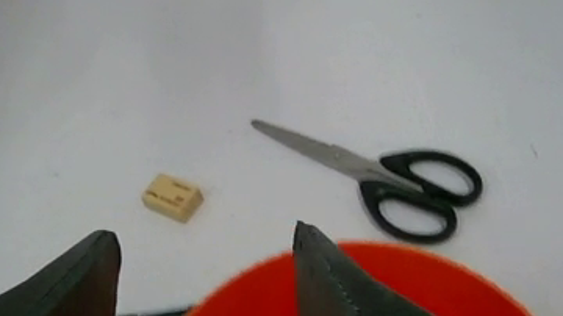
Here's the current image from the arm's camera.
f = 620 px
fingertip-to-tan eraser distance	24.0 centimeters
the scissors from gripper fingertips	23.7 centimeters
